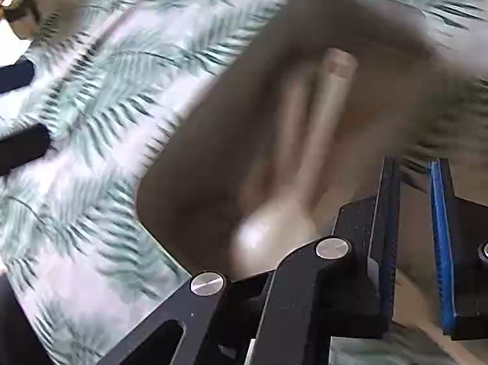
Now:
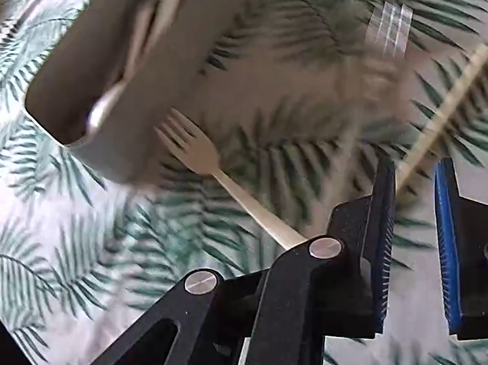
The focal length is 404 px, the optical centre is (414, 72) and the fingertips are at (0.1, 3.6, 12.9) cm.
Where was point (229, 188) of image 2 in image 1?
[441, 342]
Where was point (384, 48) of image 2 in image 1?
out of view
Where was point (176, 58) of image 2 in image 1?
[372, 179]
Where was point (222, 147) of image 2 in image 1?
[429, 293]
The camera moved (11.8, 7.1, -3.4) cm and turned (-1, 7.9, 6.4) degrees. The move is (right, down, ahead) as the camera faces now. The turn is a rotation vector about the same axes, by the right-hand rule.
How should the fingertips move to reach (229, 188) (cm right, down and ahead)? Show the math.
Match in image 1: (441, 342)
Lens distortion: too large to triangulate
Depth by eye: about 21.7 cm
Right of the camera: about -11.1 cm
Down from the camera: about 6.9 cm
Offset = (right, down, depth) - fingertips = (-11.1, 6.9, 21.7) - (0.1, 3.6, 12.9) = (-11.2, 3.3, 8.8) cm
Would the fingertips close on that exact spot? no
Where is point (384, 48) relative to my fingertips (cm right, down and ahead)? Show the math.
Match in image 1: out of view, so can't triangulate
Depth by eye: about 27.9 cm
Right of the camera = (x - centre x) * depth / focal length = (384 - 414) * 27.9 / 404 = -2.1 cm
Down from the camera = (y - centre y) * depth / focal length = (48 - 72) * 27.9 / 404 = -1.7 cm
Offset = (right, down, depth) - fingertips = (-2.1, -1.7, 27.9) - (0.1, 3.6, 12.9) = (-2.2, -5.3, 15.0) cm
Would the fingertips close on that exact spot? no
